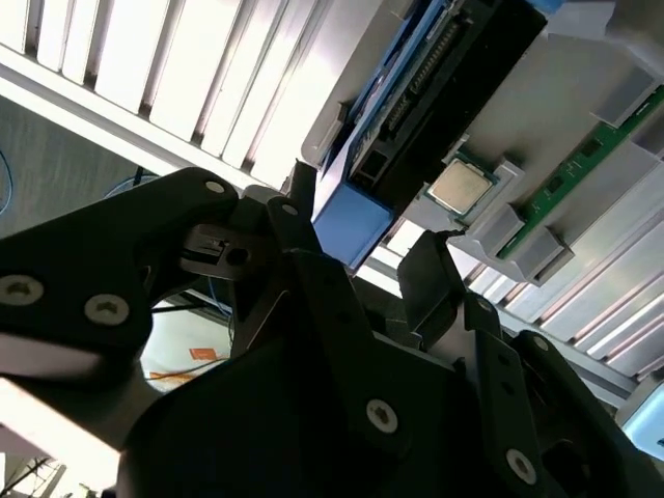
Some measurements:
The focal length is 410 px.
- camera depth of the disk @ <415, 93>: 4.7 inches
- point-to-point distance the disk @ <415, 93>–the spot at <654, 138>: 8.4 inches
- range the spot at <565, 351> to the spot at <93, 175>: 51.9 inches
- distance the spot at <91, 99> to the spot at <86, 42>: 1.4 inches
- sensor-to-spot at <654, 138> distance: 9.7 inches
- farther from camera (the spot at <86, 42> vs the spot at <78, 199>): the spot at <78, 199>
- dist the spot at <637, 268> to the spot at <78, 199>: 56.6 inches
